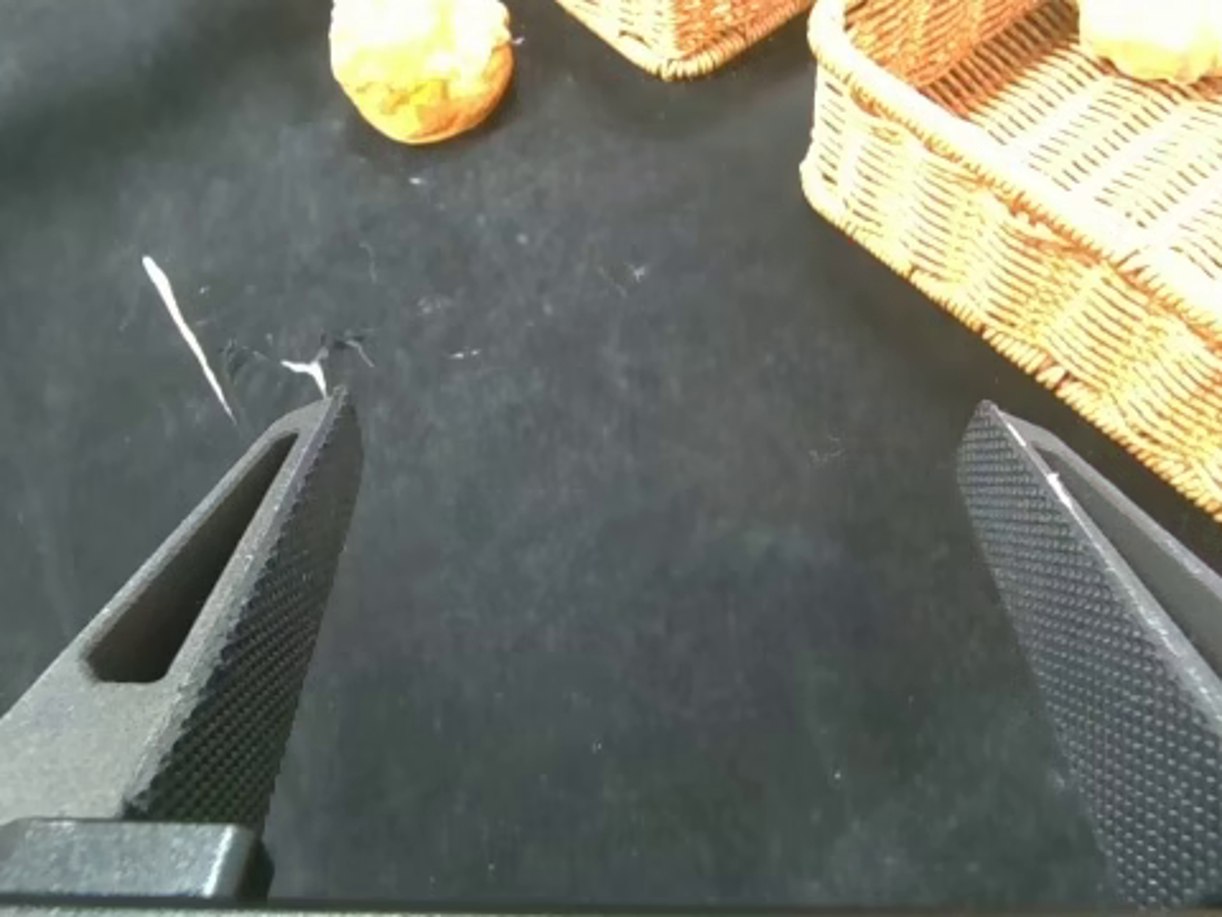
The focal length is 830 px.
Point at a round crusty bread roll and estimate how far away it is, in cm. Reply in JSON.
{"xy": [418, 49], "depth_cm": 33.9}
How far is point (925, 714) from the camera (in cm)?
22.9
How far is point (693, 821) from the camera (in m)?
0.23
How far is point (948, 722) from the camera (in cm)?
22.7
